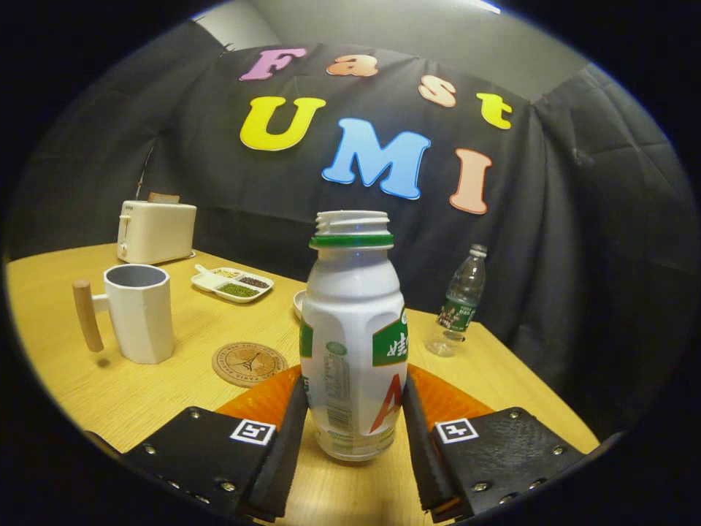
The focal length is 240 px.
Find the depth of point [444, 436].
Roughly 5.6 centimeters from the viewpoint.
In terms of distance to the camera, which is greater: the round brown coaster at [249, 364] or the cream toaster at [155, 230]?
The farther one is the cream toaster.
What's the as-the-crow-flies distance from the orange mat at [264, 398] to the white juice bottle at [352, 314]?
approx 6.6 centimeters
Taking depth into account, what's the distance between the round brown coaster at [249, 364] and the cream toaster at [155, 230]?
I'd say 49.8 centimeters.
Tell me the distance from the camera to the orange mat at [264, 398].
I'd estimate 9.2 centimeters.
